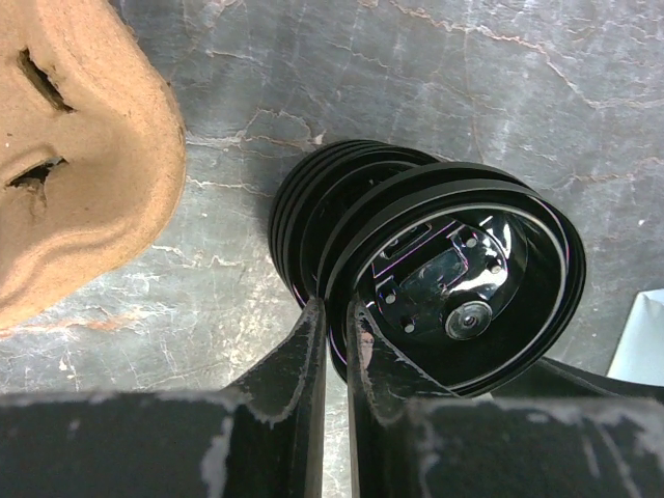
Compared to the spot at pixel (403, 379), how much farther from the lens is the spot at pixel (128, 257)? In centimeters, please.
5.8cm
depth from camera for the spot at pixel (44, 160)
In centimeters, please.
15.4cm
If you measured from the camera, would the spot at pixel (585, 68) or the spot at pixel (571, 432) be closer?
the spot at pixel (571, 432)
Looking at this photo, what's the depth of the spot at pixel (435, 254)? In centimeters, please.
15.6cm
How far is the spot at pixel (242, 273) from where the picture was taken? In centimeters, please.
24.0cm
